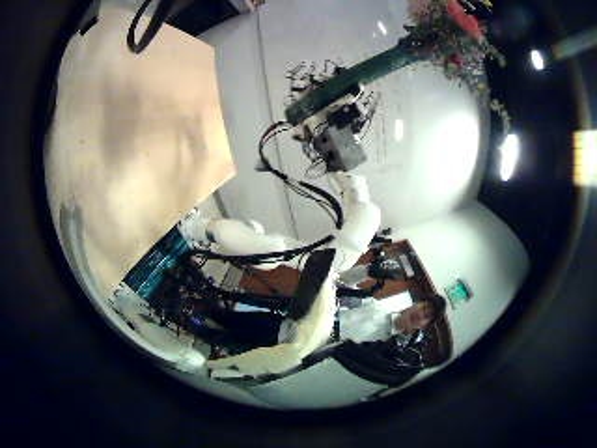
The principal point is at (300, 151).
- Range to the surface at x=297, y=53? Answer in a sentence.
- I'd estimate 39.6 in.
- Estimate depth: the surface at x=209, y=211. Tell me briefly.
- 49.8 in from the camera.
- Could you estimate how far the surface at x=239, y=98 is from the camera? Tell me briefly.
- 44.7 in or so.
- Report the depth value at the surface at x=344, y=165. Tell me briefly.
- 7.2 in, roughly.
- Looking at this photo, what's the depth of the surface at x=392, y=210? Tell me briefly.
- Roughly 49.6 in from the viewpoint.
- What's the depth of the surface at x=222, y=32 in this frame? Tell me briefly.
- Maybe 38.7 in.
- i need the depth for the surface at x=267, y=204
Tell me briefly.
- Approximately 53.6 in.
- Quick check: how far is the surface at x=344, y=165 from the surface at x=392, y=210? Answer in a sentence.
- It's about 60.3 in.
